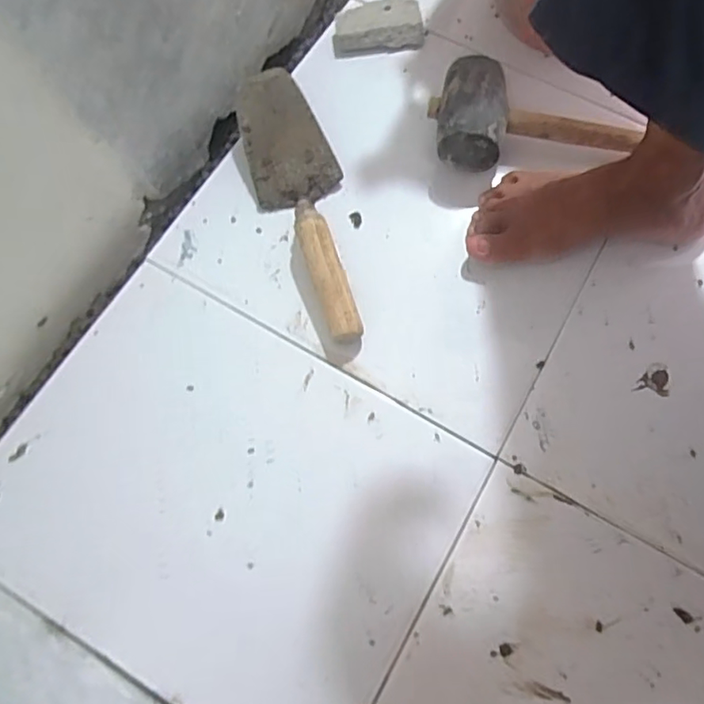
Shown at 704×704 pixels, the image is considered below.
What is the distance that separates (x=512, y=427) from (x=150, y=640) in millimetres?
352

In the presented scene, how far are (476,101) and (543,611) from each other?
1.529 feet

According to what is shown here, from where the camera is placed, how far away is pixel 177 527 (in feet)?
1.760

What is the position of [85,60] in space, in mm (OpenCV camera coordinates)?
(-211, -235, 470)

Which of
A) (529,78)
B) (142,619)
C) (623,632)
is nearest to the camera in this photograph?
(623,632)

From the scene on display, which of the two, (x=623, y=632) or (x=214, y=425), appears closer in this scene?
(x=623, y=632)

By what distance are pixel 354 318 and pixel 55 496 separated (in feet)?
0.997

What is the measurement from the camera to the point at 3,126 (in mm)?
467

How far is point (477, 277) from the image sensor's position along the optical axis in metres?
0.563

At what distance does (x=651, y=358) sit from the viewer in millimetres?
522

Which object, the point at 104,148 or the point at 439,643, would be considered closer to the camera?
the point at 439,643

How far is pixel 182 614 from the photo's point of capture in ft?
1.697

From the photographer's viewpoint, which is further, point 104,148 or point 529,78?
point 529,78

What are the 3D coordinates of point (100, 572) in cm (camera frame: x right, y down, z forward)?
(-20.8, 18.3, 53.2)

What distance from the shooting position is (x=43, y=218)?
54.1 centimetres

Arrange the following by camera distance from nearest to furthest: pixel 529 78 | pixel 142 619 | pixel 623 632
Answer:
pixel 623 632 → pixel 142 619 → pixel 529 78

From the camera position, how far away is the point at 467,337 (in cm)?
55.2

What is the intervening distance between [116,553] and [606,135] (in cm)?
60.9

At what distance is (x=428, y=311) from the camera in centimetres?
56.3

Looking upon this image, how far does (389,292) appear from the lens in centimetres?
57.3

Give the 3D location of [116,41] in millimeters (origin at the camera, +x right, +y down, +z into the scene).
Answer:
(-194, -259, 482)

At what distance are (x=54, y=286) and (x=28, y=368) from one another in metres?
0.085

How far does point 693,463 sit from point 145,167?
60.0 centimetres
